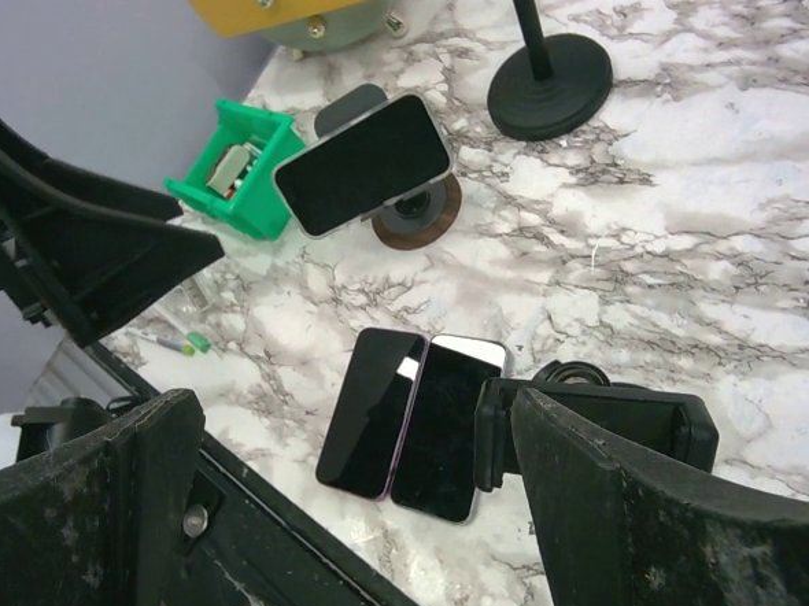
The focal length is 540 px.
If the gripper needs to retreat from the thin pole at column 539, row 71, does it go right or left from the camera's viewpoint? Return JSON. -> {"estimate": "left"}
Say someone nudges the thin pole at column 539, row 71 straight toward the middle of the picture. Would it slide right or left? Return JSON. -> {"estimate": "left"}
